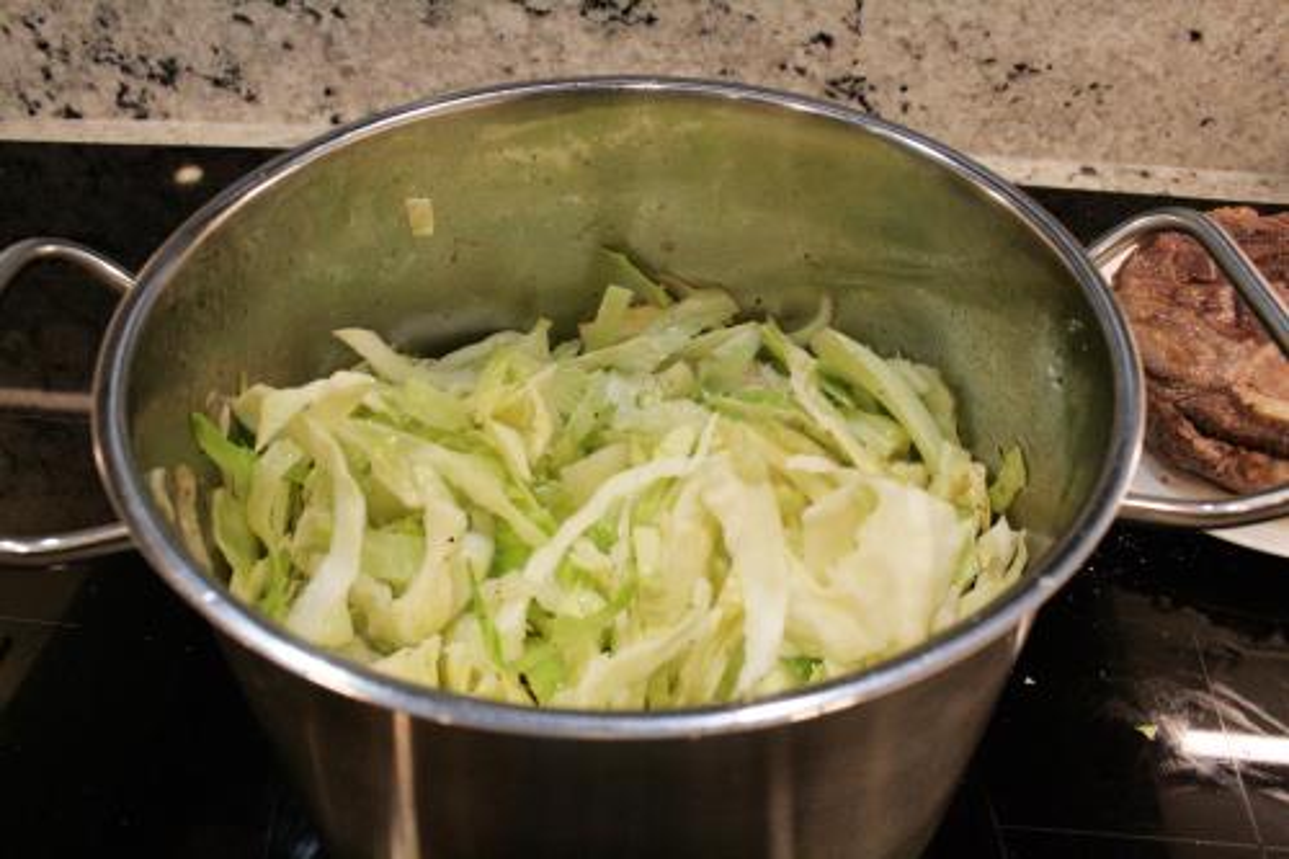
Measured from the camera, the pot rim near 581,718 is 0.40 metres away.
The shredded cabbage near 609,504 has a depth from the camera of 0.52 metres.
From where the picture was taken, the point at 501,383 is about 0.56 metres away.
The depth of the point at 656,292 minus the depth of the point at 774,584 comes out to 0.10 metres.
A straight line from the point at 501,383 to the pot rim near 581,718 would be 0.18 metres long.
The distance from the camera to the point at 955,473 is 0.55 metres.
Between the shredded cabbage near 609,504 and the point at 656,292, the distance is 0.10 metres.
